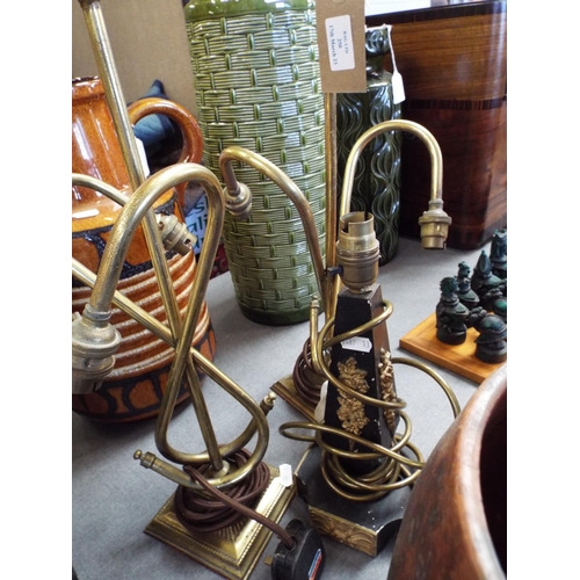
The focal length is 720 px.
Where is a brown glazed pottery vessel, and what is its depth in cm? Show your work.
Pixel: (137, 270)
Endpoints: (98, 78), (144, 417)
Span in the image = √((144 - 98)² + (417 - 78)²) = 342 px
Actual span ≈ 32.7 cm
Distance from the camera = focal length × actual span / span in the image = 720 × 32.7 / 342 = 68.8 cm
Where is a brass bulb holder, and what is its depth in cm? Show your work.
Pixel: (357, 251)
Endpoints: (356, 211), (360, 292)
Span in the image = √((360 - 356)² + (292 - 211)²) = 81 px
Actual span ≈ 6.0 cm
Distance from the camera = focal length × actual span / span in the image = 720 × 6.0 / 81 = 53.3 cm
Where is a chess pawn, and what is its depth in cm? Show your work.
Pixel: (450, 313)
Endpoints: (448, 276), (452, 343)
Span in the image = √((452 - 448)² + (343 - 276)²) = 67 px
Actual span ≈ 7.5 cm
Distance from the camera = focal length × actual span / span in the image = 720 × 7.5 / 67 = 80.6 cm
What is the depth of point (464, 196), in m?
1.048
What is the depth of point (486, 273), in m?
0.848
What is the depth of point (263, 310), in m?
0.912
